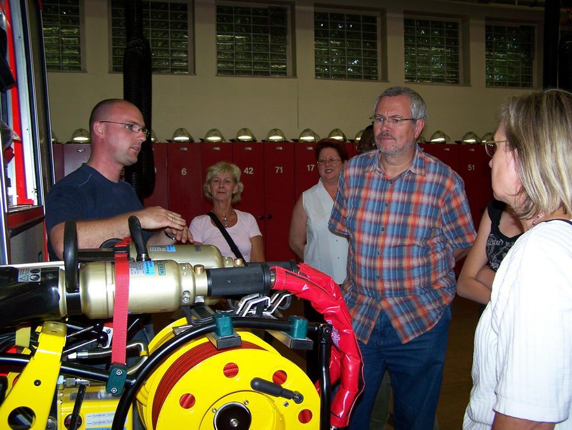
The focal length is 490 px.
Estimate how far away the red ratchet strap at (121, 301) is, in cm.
98.2
